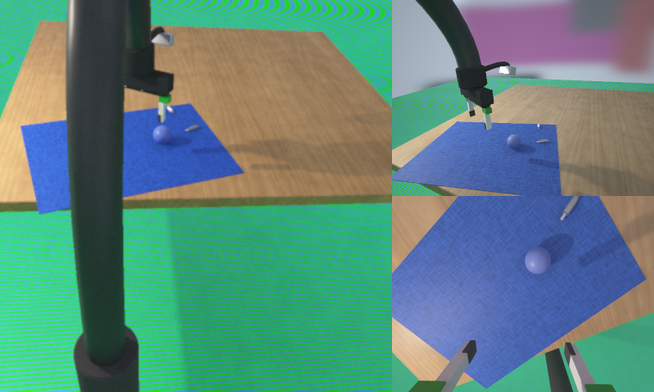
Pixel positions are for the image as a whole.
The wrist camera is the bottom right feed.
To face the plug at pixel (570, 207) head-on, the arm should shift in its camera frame up.
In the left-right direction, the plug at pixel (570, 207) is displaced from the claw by 7.2 centimetres right.
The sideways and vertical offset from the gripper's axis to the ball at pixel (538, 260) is 2.2 centimetres right and 9.1 centimetres up.
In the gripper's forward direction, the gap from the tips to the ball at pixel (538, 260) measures 7.6 centimetres.
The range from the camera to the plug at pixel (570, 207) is 19.0 centimetres.
